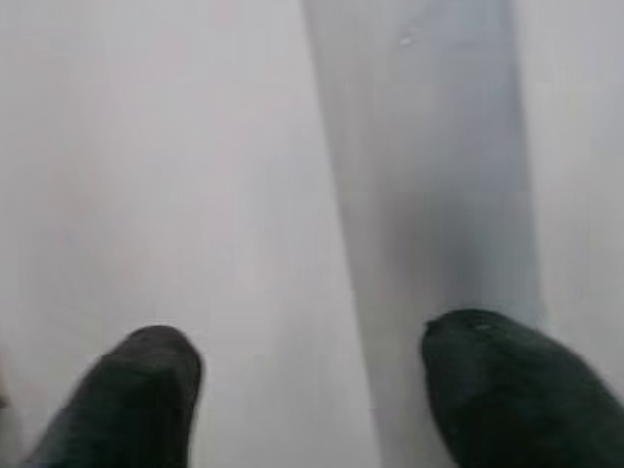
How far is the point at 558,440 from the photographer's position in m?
0.067

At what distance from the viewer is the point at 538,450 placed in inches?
2.65

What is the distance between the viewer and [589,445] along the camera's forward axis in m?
0.065

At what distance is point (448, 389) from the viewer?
87 millimetres

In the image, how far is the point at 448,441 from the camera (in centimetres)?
8.6

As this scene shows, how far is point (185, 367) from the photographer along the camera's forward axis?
0.092 meters
